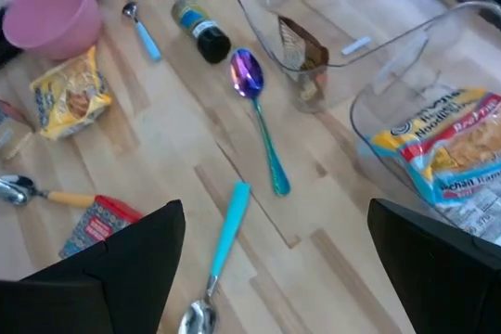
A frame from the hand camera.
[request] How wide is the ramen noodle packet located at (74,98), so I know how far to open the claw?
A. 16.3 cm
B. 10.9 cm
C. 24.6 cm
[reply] B. 10.9 cm
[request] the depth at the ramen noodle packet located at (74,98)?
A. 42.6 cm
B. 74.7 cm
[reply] A. 42.6 cm
